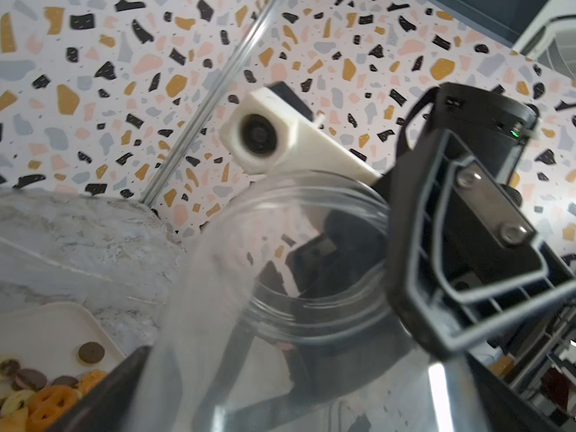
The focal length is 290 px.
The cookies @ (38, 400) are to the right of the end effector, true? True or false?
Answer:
false
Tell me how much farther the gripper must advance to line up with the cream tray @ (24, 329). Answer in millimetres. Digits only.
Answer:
187
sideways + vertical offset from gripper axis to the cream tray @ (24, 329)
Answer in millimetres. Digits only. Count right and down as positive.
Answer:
-340, 212
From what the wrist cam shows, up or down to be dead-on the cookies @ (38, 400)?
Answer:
down
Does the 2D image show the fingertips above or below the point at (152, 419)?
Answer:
above
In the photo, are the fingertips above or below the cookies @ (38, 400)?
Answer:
above
